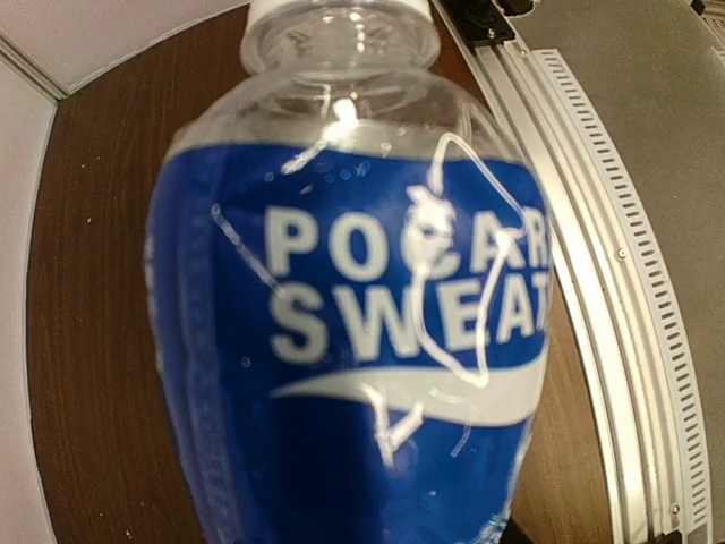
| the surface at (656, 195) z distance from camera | 335 millimeters |
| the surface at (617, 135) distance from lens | 357 millimeters |
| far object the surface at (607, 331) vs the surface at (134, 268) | the surface at (134, 268) |
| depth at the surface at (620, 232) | 334 millimeters |
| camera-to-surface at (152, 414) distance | 353 millimeters |
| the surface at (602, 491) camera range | 280 millimeters |
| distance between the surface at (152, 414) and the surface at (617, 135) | 612 millimeters |
